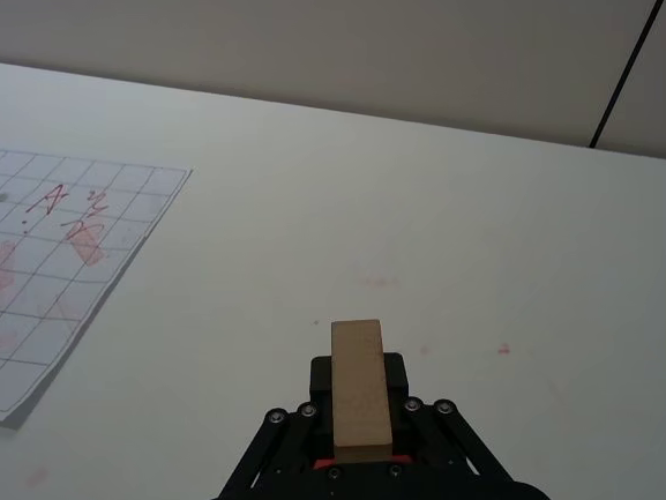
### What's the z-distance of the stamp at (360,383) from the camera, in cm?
14.7 cm.

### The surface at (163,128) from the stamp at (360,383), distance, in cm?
34.0 cm.

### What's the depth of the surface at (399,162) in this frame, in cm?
38.0 cm.

